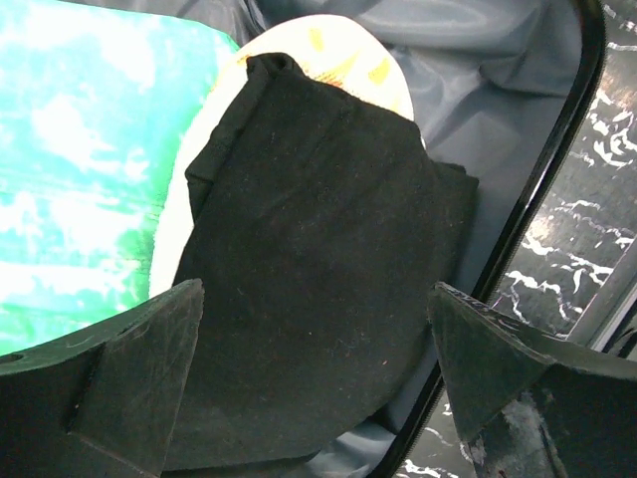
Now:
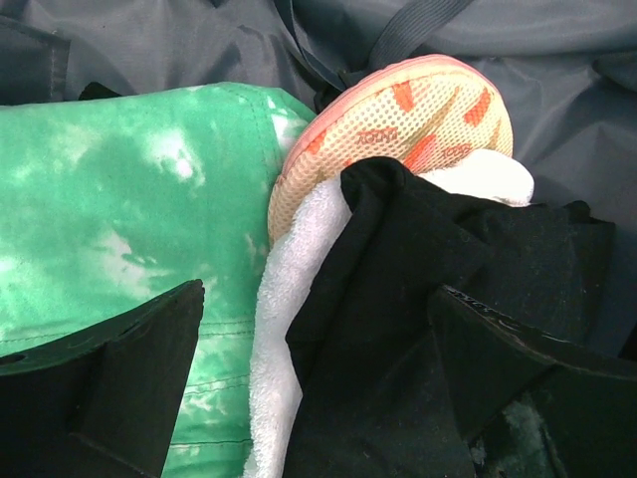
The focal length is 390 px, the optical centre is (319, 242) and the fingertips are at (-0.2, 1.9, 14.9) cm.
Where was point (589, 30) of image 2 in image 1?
[467, 33]
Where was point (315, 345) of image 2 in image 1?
[206, 185]
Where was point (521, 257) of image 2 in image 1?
[375, 140]
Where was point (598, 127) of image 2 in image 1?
[479, 116]
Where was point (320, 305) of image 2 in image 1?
[216, 148]
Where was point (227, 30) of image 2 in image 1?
out of view
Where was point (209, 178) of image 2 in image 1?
[157, 82]
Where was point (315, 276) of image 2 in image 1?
[215, 127]
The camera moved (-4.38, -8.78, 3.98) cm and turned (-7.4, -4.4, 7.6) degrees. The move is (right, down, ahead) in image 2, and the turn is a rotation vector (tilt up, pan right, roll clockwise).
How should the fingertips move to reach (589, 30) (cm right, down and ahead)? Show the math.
Same point in image 1: (467, 33)
Lens distortion: small
Corrected for the turn = (467, 33) rotated by (7.4, 4.4, -7.6) degrees = (481, -68)
Shift in x = 481 − 589 = -108 px
Pixels from centre = 481 − 319 = 162 px
Depth = (focal length × move right − pixels from centre × move ahead) ÷ shift = (390 × (-4.38) − 162 × 3.98) ÷ (-108) = (-1708.2 − 644.76) ÷ (-108) = -2352.96 ÷ (-108) = 21.8 cm
Right of the camera ≈ 15.3 cm
Down from the camera ≈ -12.0 cm
From the fingertips = (right, down, depth) − fingertips = (15.3, -12.0, 21.8) − (-0.2, 1.9, 14.9) = (15.5, -13.9, 6.9) cm
Would closing now pinch that exact spot? no
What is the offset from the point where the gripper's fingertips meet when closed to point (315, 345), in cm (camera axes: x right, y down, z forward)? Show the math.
Same point in image 1: (206, 185)
Lens distortion: small
Corrected for the turn = (206, 185) rotated by (7.4, 4.4, -7.6) degrees = (226, 148)
Shift in y = 148 − 345 = -197 px
Pixels from centre = 148 − 242 = -94 px
Depth = (focal length × move down − pixels from centre × move ahead) ÷ shift = (390 × (-8.78) − (-94) × 3.98) ÷ (-197) = (-3424.2 − (-374.12)) ÷ (-197) = -3050.08 ÷ (-197) = 15.5 cm
Right of the camera = (x − centre x) × depth ÷ focal length = (315 − 319) × 15.5 ÷ 390 = -0.2 cm
Down from the camera = (y − centre y) × depth ÷ focal length = (345 − 242) × 15.5 ÷ 390 = 4.1 cm
From the fingertips = (right, down, depth) − fingertips = (-0.2, 4.1, 15.5) − (-0.2, 1.9, 14.9) = (0.0, 2.2, 0.6) cm
Would closing now pinch that exact spot? no
